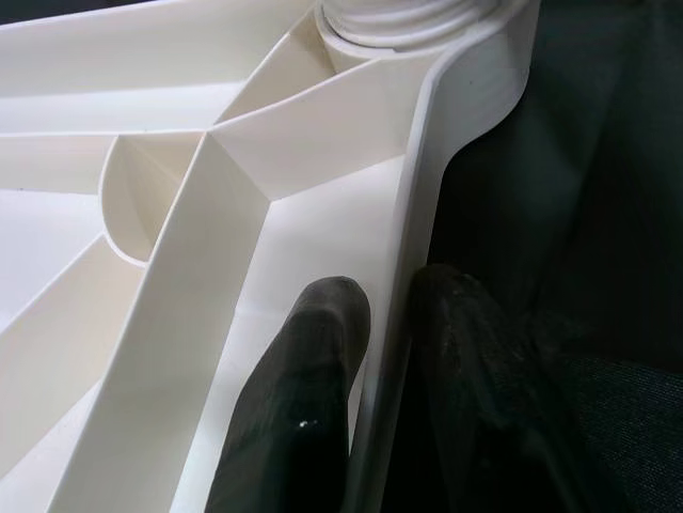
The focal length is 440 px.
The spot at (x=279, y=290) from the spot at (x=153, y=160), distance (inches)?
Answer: The spot at (x=279, y=290) and the spot at (x=153, y=160) are 2.6 inches apart.
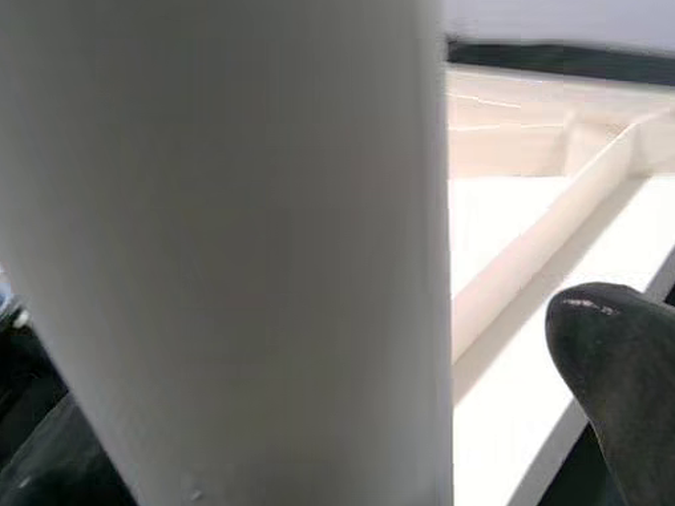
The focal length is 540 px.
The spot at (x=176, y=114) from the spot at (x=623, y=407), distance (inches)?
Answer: The spot at (x=176, y=114) and the spot at (x=623, y=407) are 2.7 inches apart.
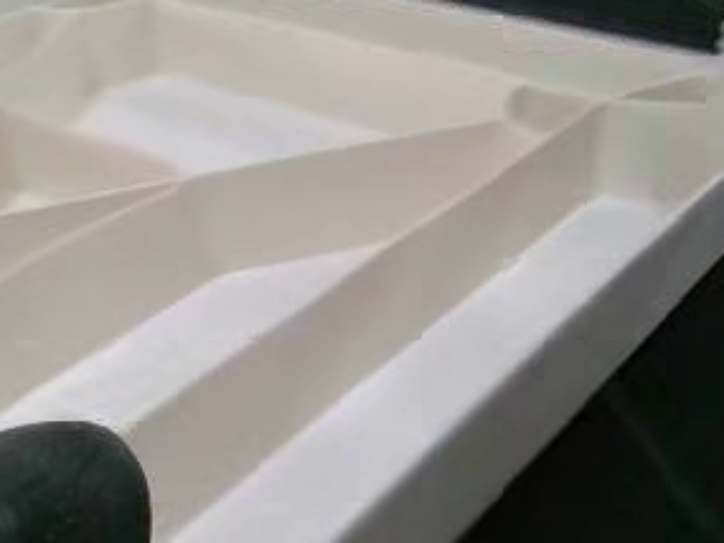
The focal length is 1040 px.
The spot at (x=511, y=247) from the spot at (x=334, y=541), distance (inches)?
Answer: The spot at (x=511, y=247) and the spot at (x=334, y=541) are 5.0 inches apart.
